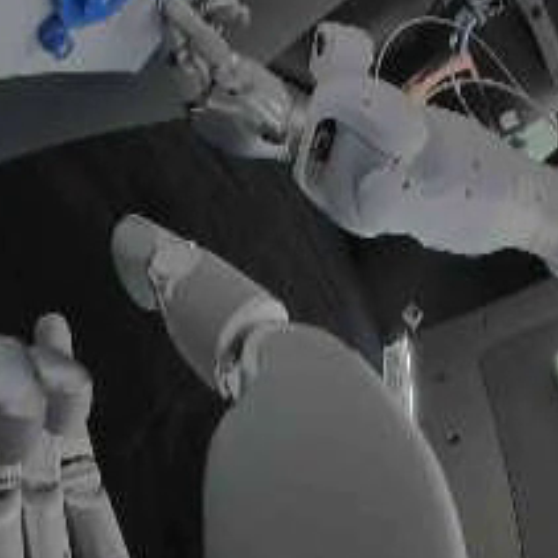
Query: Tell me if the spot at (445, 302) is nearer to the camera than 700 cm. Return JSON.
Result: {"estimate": true}
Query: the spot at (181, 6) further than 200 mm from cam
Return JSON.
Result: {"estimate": true}
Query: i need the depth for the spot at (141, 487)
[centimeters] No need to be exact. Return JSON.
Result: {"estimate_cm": 65}
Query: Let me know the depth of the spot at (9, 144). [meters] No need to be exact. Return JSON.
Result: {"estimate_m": 0.27}
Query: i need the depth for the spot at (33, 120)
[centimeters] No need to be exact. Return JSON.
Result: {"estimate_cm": 27}
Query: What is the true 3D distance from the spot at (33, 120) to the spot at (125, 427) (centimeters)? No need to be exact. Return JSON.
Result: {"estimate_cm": 55}
